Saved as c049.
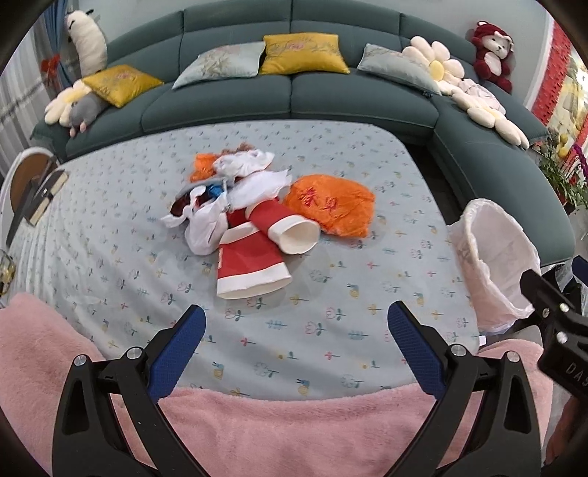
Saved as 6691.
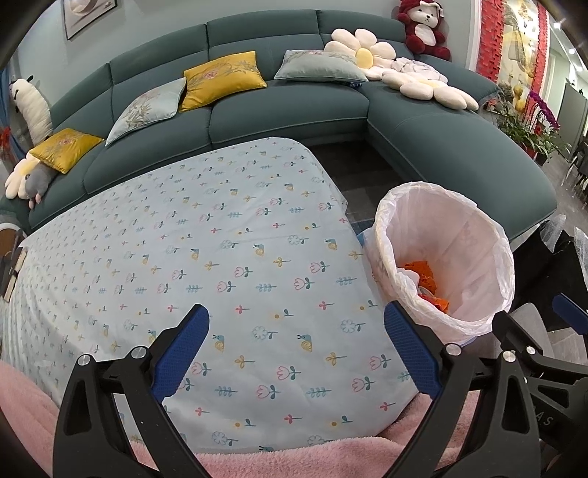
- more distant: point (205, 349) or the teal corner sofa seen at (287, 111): teal corner sofa seen at (287, 111)
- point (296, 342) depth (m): 0.23
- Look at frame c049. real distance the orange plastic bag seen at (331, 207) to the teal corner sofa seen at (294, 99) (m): 0.71
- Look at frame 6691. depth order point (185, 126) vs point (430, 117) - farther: point (185, 126)
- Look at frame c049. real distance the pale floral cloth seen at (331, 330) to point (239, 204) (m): 0.20
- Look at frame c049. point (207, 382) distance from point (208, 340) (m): 0.05
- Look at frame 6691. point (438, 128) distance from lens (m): 0.61
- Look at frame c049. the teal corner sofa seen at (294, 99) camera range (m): 0.81
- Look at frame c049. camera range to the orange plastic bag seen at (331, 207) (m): 0.33
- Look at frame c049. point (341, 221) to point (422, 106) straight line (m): 0.93
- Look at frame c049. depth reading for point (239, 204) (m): 0.29
